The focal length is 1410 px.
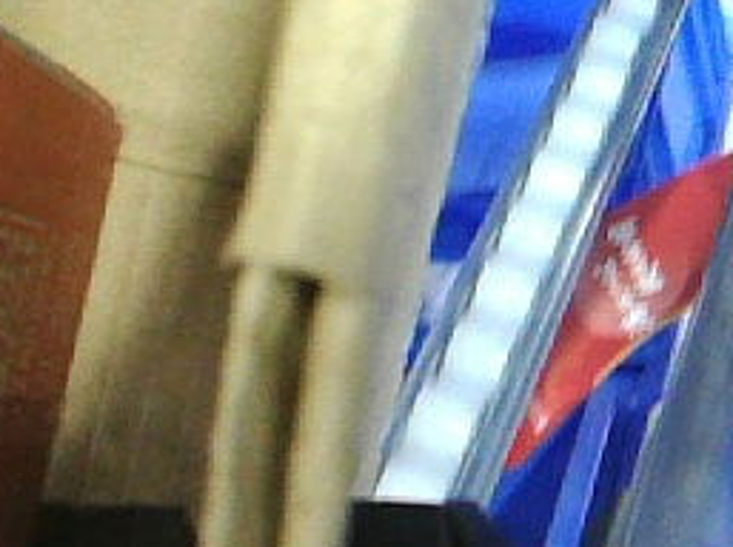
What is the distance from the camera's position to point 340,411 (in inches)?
3.06

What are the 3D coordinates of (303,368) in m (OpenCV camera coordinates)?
(-0.003, 0.005, 0.078)

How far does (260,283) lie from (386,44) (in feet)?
0.049

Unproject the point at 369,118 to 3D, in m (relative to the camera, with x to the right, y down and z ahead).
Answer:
(0.000, -0.009, 0.077)

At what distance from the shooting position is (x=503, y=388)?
50.0cm

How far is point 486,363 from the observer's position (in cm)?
50.7

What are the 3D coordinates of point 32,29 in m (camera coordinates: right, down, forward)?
(-0.065, -0.048, 0.270)

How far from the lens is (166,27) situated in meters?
0.270

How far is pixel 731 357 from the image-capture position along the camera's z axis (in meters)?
0.497

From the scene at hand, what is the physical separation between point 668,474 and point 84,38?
271 mm

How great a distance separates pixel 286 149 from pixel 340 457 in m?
0.017

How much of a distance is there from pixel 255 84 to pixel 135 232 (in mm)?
37

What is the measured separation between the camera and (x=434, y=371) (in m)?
0.503

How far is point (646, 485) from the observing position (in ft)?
1.523

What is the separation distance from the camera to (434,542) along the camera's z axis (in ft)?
0.352

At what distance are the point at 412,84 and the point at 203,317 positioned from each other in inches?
7.03

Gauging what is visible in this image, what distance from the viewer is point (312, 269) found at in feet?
0.254
